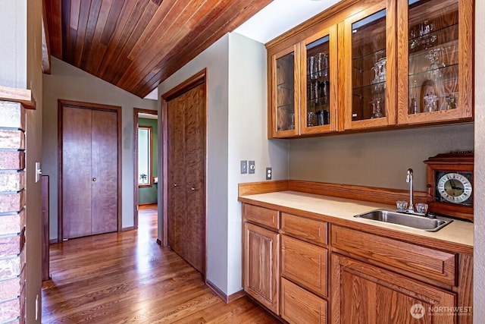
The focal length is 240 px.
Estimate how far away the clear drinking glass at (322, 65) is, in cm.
189.2
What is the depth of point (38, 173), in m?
1.521
